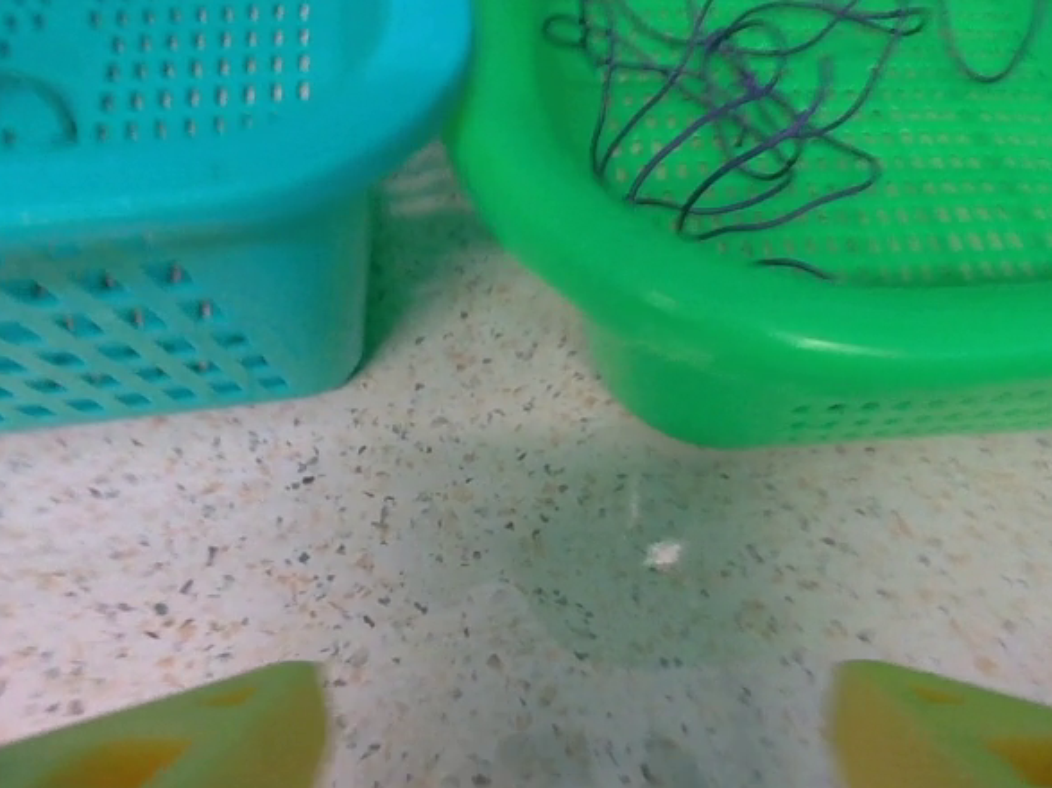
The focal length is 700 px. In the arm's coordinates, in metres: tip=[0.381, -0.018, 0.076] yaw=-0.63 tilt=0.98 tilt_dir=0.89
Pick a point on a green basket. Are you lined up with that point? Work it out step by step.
Green basket: pixel (981, 312)
Where the gripper would land if lowered vertically: (555, 749)
Offset right in the picture ~ 0.049 m
Offset up in the picture ~ 0.042 m
Picture right, in the arm's axes = (cos(yaw), sin(yaw)) = (cos(-0.63), sin(-0.63)) = (0.808, -0.589)
Picture up, in the arm's axes = (-sin(yaw), cos(yaw)) = (0.589, 0.808)
Move = offset right * picture right + offset up * picture up = 0.049 * (0.808, -0.589) + 0.042 * (0.589, 0.808) = (0.064, 0.005) m
Goal = tip + move = (0.381, -0.018) + (0.064, 0.005) = (0.445, -0.013) m
Length of the move = sqrt(0.064**2 + 0.005**2) = 0.064 m
Lined up (within 0.02 m)? 0.064 >= 0.02, so no
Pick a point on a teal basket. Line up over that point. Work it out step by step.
Teal basket: pixel (192, 147)
Where the gripper would land if lowered vertically: (555, 749)
Offset right in the picture ~ -0.049 m
Offset up in the picture ~ 0.055 m
Picture right, in the arm's axes = (cos(yaw), sin(yaw)) = (cos(-0.63), sin(-0.63)) = (0.808, -0.589)
Picture up, in the arm's axes = (-sin(yaw), cos(yaw)) = (0.589, 0.808)
Move = offset right * picture right + offset up * picture up = -0.049 * (0.808, -0.589) + 0.055 * (0.589, 0.808) = (-0.007, 0.073) m
Goal = tip + move = (0.381, -0.018) + (-0.007, 0.073) = (0.374, 0.055) m
Length of the move = sqrt((-0.007)**2 + 0.073**2) = 0.073 m
Already lined up (within 0.02 m)? 0.073 >= 0.02, so no
